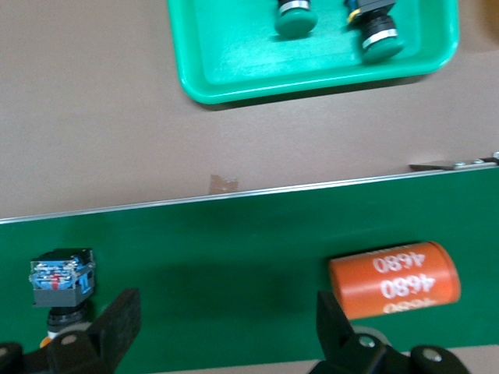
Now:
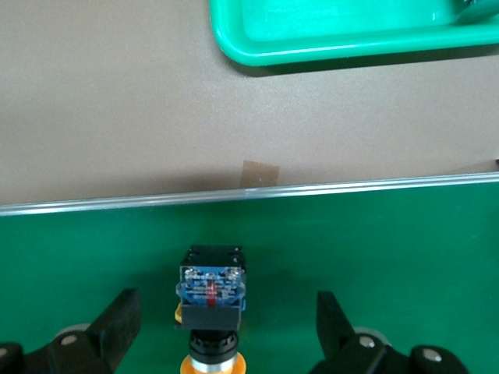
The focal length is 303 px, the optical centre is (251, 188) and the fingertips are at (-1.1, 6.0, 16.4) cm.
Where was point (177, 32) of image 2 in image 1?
[156, 80]
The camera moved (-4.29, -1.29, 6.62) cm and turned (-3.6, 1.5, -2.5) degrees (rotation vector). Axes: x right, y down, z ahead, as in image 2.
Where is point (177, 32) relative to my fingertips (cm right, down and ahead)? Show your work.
Same point in image 1: (156, 80)
Lens distortion: small
Corrected for the turn = (156, 80) rotated by (3.6, -1.5, 2.5) degrees = (150, 53)
Shift in x = 150 − 177 = -27 px
Pixels from centre = 150 − 251 = -101 px
Depth = (focal length × move right − pixels from centre × move ahead) ÷ shift = (303 × (-4.29) − (-101) × 6.62) ÷ (-27) = (-1299.87 − (-668.62)) ÷ (-27) = -631.25 ÷ (-27) = 23.4 cm
Right of the camera ≈ -5.8 cm
Down from the camera ≈ -12.2 cm
From the fingertips = (right, down, depth) − fingertips = (-5.8, -12.2, 23.4) − (-1.1, 6.0, 16.4) = (-4.7, -18.2, 7.0) cm
Is that point where the fingertips would close? no
